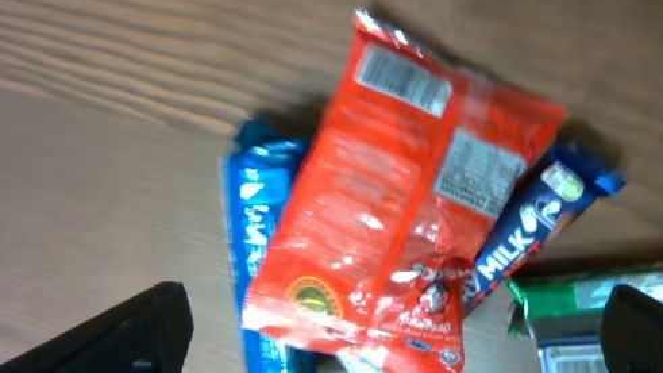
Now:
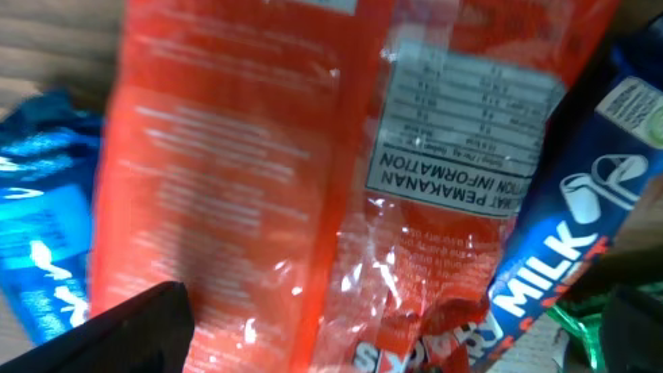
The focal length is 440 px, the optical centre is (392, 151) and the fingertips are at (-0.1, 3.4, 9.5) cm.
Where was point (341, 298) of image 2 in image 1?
[411, 239]
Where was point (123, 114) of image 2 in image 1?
[325, 139]
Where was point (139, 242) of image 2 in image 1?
[318, 200]
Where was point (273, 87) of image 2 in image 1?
[400, 141]
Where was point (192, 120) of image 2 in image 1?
[359, 148]
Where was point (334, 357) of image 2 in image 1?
[402, 267]
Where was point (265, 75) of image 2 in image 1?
[397, 135]
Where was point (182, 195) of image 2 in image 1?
[346, 181]
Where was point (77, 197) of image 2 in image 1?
[285, 175]
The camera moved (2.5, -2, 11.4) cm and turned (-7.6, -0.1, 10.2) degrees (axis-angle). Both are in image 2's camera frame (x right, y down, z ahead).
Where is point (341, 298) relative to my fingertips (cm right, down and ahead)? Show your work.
In image 1: (411, 239)
Lens distortion: small
With the camera's turn undone = (411, 239) rotated by (7.6, 0.1, -10.2) degrees = (421, 175)
Parallax in y = 175 - 298 = -123 px
Pixels from centre = 175 - 151 = 24 px
Depth = (focal length · move down - pixels from centre · move ahead) / parallax = (440 · (-2) - 24 · 11.4) / (-123) = (-880 - 273.6) / (-123) = -1153.6 / (-123) = 9.4 cm
Right of the camera = (x - centre x) · depth / focal length = (341 - 392) · 9.4 / 440 = -1.1 cm
Down from the camera = (y - centre y) · depth / focal length = (298 - 151) · 9.4 / 440 = 3.1 cm
Offset = (right, down, depth) - fingertips = (-1.1, 3.1, 9.4) - (-0.1, 3.4, 9.5) = (-1.0, -0.3, -0.1) cm
Between the fingers? yes
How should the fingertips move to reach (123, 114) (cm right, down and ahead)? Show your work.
In image 1: (325, 139)
Lens distortion: small
With the camera's turn undone = (325, 139) rotated by (7.6, 0.1, -10.2) degrees = (319, 93)
Parallax in x = 319 - 123 = 196 px
Pixels from centre = 319 - 392 = -73 px
Depth = (focal length · move right - pixels from centre · move ahead) / parallax = (440 · 2.5 - (-73) · 11.4) / 196 = (1100 - (-832.2)) / 196 = 1932.2 / 196 = 9.9 cm
Right of the camera = (x - centre x) · depth / focal length = (123 - 392) · 9.9 / 440 = -6.1 cm
Down from the camera = (y - centre y) · depth / focal length = (114 - 151) · 9.9 / 440 = -0.8 cm
Offset = (right, down, depth) - fingertips = (-6.1, -0.8, 9.9) - (-0.1, 3.4, 9.5) = (-6.0, -4.2, 0.4) cm
Between the fingers? no
